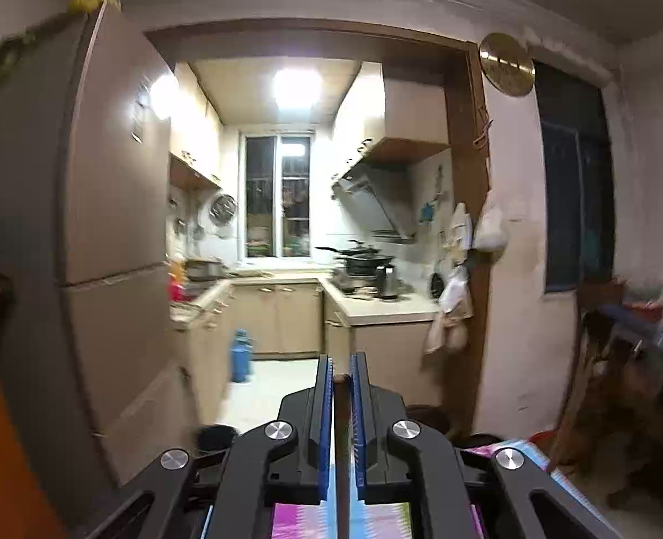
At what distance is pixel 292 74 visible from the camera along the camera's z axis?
2151mm

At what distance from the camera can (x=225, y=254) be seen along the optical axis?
3304 millimetres

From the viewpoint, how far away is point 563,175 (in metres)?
1.506

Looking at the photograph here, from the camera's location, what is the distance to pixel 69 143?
1.719ft

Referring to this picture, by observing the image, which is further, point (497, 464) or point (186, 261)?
point (186, 261)

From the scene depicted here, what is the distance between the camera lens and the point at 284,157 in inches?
135.00

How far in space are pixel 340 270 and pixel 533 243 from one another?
1470 mm

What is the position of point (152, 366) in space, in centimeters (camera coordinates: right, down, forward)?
(-56.1, 30.2, 92.8)

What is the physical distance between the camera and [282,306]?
302.2 centimetres

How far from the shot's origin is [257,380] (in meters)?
2.671

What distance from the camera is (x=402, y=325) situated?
1.660 metres

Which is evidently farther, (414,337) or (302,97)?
(302,97)

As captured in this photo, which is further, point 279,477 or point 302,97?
point 302,97

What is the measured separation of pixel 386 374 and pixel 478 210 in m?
0.934

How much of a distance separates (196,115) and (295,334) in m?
2.056

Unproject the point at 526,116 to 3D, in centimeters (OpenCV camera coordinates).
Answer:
(96.1, -76.1, 135.7)

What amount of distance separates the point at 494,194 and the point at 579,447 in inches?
57.29

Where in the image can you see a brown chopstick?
[342,495]
